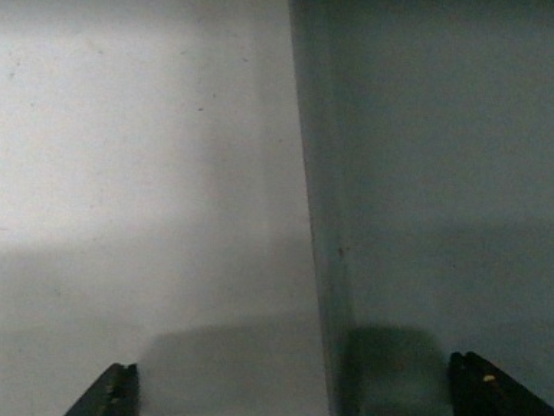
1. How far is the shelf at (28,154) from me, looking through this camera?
11.1 centimeters
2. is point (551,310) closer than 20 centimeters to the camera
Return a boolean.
True
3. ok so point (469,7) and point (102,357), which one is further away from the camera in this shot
Point (469,7)
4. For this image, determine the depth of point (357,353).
10.6 centimeters
